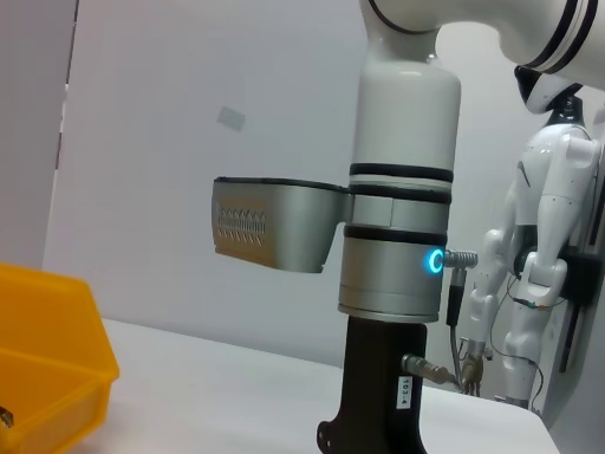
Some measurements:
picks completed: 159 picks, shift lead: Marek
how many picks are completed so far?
159 picks

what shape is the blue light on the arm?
It's a small glowing ring.

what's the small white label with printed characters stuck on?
the black part below the silver section of the arm

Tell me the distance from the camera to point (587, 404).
~1.971 m

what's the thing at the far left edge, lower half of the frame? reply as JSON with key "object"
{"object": "orange plastic bin"}

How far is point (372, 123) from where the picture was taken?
~0.407 m

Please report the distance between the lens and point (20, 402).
~0.498 m

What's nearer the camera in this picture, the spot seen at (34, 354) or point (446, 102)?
Point (446, 102)

